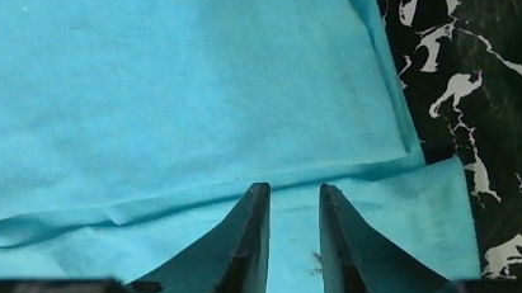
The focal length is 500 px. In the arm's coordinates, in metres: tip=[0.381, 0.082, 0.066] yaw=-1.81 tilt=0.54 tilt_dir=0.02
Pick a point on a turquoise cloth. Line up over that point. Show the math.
Turquoise cloth: pixel (145, 51)
Going straight down, the gripper lands at: (314, 136)
Gap right in the image: about -0.067 m
Gap up in the image: about 0.033 m
Image right, in the arm's axes = (cos(yaw), sin(yaw)) = (cos(-1.81), sin(-1.81)) = (-0.237, -0.972)
Image up, in the arm's axes = (-sin(yaw), cos(yaw)) = (0.972, -0.237)
Move = gap right * image right + gap up * image up = -0.067 * (-0.237, -0.972) + 0.033 * (0.972, -0.237) = (0.048, 0.057) m
Goal = tip + move = (0.381, 0.082) + (0.048, 0.057) = (0.429, 0.139) m
Distance to move = sqrt(0.048^2 + 0.057^2) = 0.075 m
Lined up before the move (within 0.02 m)? 0.075 >= 0.02, so no
